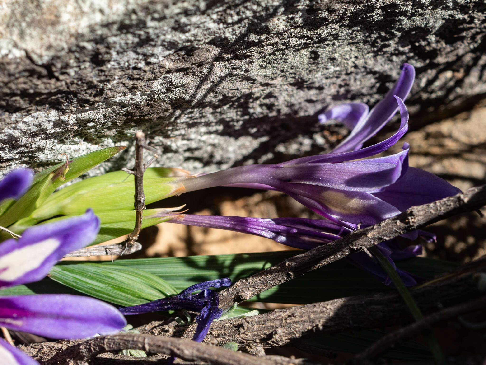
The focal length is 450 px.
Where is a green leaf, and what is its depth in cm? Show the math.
Position in the image: (287, 291)
Edges: (105, 262), (453, 267)
Size in the image = sqrt((453 - 105)**2 + (267 - 262)**2) = 348 px
Real size ~ 7.9 cm
Distance = focal length * real size / size in the image = 450 * 7.9 / 348 = 10.2 cm
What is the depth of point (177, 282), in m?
0.102
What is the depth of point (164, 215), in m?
0.094
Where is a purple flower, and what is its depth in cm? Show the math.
Position in the image: (344, 172)
Edges: (186, 190), (459, 190)
Size in the image = 459 - 186 = 273 px
Real size ~ 5.5 cm
Distance = focal length * real size / size in the image = 450 * 5.5 / 273 = 9.1 cm
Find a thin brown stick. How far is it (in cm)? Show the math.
Position in the image: (139, 184)
Edges: (123, 253), (142, 132)
Size in the image = sqrt((142 - 123)**2 + (253 - 132)**2) = 122 px
Real size ~ 2.1 cm
Distance = focal length * real size / size in the image = 450 * 2.1 / 122 = 7.7 cm
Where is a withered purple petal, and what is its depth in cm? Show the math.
Position in the image: (165, 305)
Edges: (119, 310), (205, 301)
Size in the image = sqrt((205 - 119)**2 + (310 - 301)**2) = 86 px
Real size ~ 1.7 cm
Distance = focal length * real size / size in the image = 450 * 1.7 / 86 = 8.9 cm
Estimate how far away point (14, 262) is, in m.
0.066
